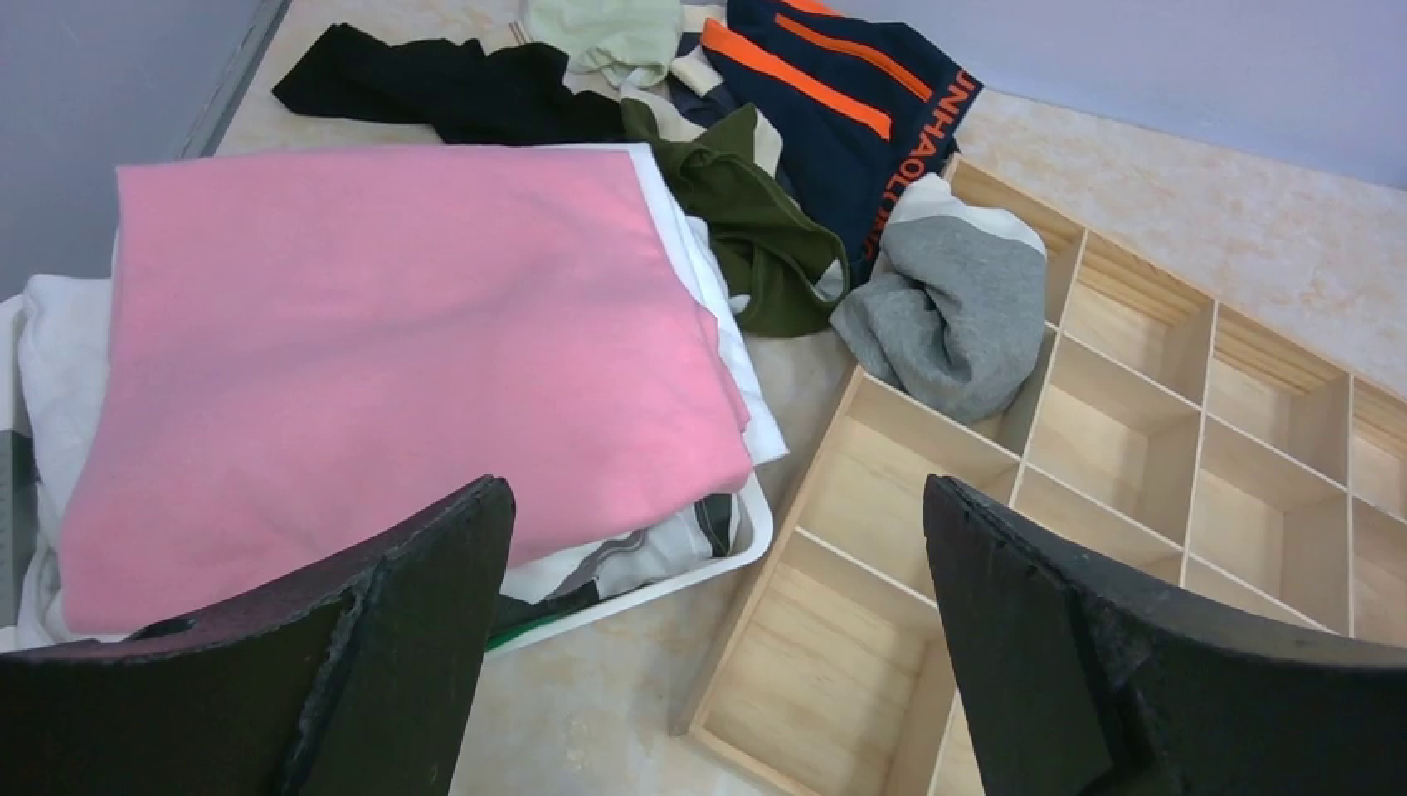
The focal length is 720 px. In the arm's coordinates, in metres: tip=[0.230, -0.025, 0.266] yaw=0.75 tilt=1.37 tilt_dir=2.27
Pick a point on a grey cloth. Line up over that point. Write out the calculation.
Grey cloth: at (939, 327)
Spot straight below the gripper: (608, 667)
Error right in the image ≈ 0.177 m
Error up in the image ≈ 0.185 m
Image right, in the arm's axes = (cos(yaw), sin(yaw)) = (cos(0.75), sin(0.75)) = (0.732, 0.682)
Image up, in the arm's axes = (-sin(yaw), cos(yaw)) = (-0.682, 0.732)
Move = error right * image right + error up * image up = 0.177 * (0.732, 0.682) + 0.185 * (-0.682, 0.732) = (0.003, 0.256) m
New position = tip + move = (0.230, -0.025) + (0.003, 0.256) = (0.233, 0.231) m
Length of the move = sqrt(0.003^2 + 0.256^2) = 0.256 m
Lined up before the move (within 0.02 m)? 0.256 >= 0.02, so no
